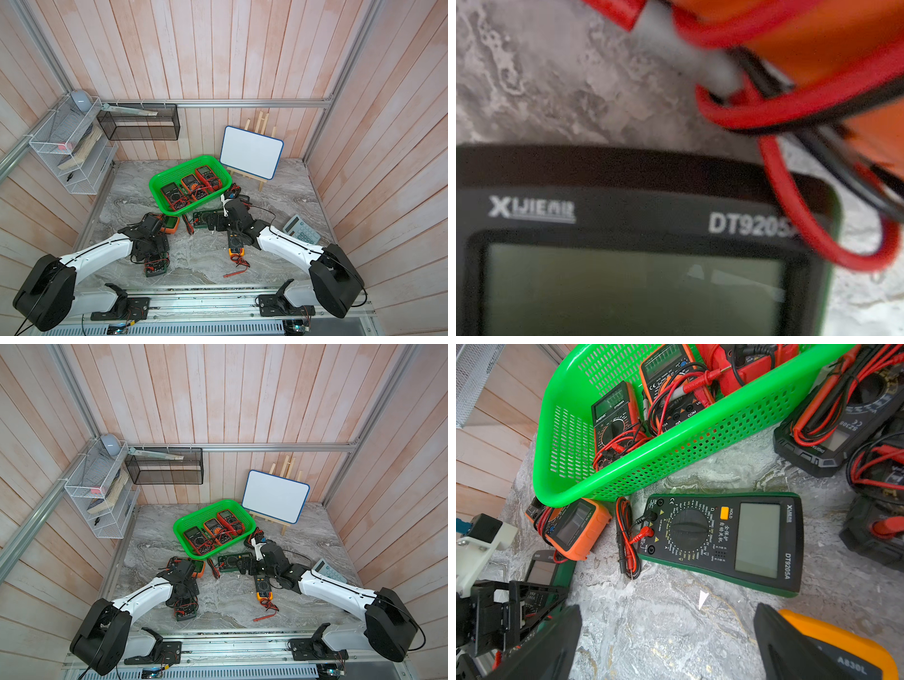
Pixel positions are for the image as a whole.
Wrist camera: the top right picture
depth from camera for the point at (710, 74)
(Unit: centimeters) ~7.0 cm.
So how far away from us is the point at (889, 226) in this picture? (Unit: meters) ~0.075 m.
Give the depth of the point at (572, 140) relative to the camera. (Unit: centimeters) ~8.0 cm.
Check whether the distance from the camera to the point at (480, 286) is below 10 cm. Yes.
